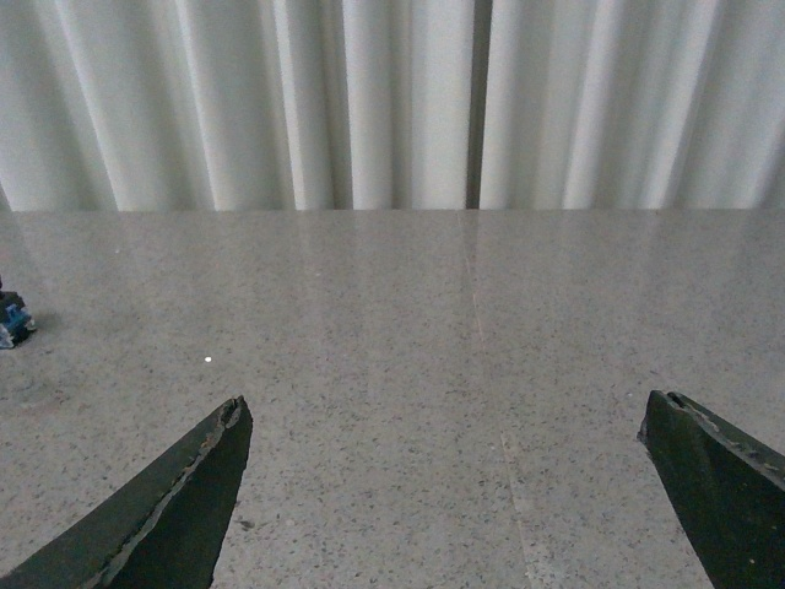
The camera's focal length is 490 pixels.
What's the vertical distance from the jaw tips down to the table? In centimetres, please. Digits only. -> 16.2
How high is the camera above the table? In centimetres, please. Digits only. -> 23.2
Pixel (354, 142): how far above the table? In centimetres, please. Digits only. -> 8.7
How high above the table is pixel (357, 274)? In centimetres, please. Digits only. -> 0.0
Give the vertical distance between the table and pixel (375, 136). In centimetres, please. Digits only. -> 9.5
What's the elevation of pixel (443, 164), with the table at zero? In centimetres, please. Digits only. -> 5.7
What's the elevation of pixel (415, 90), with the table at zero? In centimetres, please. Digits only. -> 15.0
